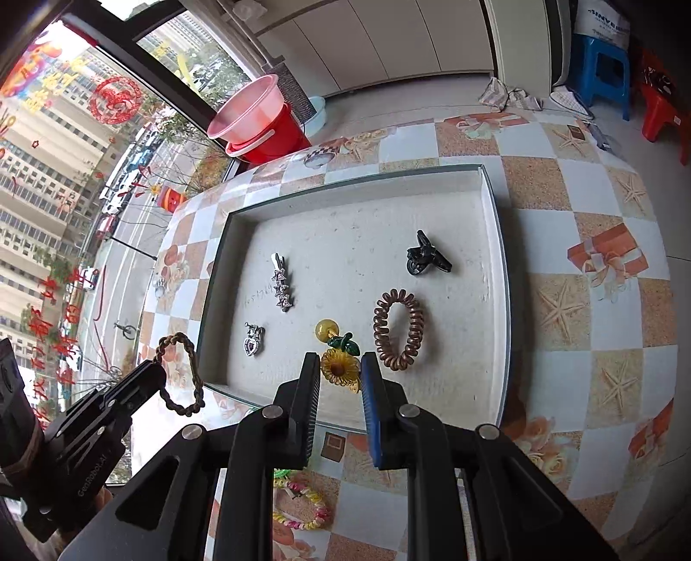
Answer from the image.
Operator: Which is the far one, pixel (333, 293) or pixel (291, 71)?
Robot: pixel (291, 71)
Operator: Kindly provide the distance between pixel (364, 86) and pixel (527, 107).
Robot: 0.88m
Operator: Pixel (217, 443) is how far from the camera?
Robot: 0.07m
